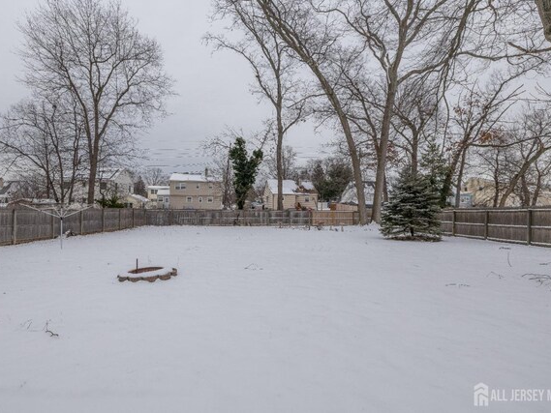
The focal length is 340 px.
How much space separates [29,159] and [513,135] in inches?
997

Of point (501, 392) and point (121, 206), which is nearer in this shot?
point (501, 392)

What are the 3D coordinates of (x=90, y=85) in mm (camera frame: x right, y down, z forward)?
(-10716, -7008, 19258)

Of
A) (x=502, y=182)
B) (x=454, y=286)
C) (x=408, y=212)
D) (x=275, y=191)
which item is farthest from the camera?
(x=275, y=191)

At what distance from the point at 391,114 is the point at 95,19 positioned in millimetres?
16687

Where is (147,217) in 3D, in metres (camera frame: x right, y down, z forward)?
(-8.90, 0.74, 23.25)

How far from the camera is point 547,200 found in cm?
4155

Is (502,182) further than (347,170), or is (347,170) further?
(347,170)

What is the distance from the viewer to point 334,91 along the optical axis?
735 inches

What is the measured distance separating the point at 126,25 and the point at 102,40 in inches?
61.9

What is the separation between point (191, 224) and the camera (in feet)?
77.4

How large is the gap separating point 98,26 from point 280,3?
34.1 feet

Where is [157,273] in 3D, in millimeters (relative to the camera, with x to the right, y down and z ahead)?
(-1958, 1107, 5538)

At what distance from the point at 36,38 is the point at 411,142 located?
22685mm

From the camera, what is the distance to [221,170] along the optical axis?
135ft

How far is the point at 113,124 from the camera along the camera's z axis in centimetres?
2037

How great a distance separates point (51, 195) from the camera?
3129cm

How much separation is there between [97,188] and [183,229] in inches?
1141

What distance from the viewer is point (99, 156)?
2078 cm

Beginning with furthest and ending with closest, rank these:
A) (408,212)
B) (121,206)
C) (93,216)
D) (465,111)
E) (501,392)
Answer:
1. (121,206)
2. (465,111)
3. (93,216)
4. (408,212)
5. (501,392)

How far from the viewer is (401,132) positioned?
23263 millimetres

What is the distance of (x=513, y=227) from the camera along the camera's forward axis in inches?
467

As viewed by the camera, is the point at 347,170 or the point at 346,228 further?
the point at 347,170
